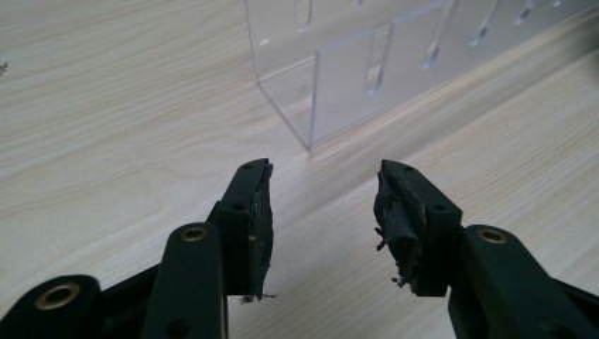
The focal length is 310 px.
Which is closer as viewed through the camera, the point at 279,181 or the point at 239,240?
the point at 239,240

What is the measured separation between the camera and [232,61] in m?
0.216

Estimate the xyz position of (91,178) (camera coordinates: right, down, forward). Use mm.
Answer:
(-114, 5, 167)

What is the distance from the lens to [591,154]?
0.179 meters

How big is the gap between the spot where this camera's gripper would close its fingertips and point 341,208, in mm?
50

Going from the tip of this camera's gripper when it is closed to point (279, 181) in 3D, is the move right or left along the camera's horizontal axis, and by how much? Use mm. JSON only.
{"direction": "left", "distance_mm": 21}

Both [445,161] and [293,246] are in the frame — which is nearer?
[293,246]

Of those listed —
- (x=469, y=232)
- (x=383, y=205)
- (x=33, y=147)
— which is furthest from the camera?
(x=33, y=147)

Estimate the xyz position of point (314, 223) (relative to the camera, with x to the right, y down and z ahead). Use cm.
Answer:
(0.7, 2.7, 15.6)

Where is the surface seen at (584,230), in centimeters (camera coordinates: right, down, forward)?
(14.5, 3.1, 15.5)

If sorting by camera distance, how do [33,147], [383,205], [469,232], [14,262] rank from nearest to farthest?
[469,232], [383,205], [14,262], [33,147]

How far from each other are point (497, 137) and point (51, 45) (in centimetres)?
31.2

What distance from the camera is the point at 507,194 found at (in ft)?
0.544

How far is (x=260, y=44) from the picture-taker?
181 mm

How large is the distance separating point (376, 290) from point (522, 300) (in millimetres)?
96

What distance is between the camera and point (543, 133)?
187mm

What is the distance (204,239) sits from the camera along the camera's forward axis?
0.228ft

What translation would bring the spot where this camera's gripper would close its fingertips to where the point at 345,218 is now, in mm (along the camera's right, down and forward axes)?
(14, 17, 44)

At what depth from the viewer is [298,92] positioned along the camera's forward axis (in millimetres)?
200

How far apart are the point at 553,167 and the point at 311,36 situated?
164 mm

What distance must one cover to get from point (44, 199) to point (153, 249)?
0.068 meters

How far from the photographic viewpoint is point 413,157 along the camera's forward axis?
0.580 feet

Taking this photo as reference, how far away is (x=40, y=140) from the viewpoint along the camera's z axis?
0.589 ft

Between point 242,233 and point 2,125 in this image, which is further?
point 2,125

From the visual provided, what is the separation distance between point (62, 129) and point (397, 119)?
0.205 m

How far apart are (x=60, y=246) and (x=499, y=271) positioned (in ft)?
0.590

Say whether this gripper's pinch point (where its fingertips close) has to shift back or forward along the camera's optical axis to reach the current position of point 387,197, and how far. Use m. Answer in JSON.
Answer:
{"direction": "back", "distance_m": 0.018}
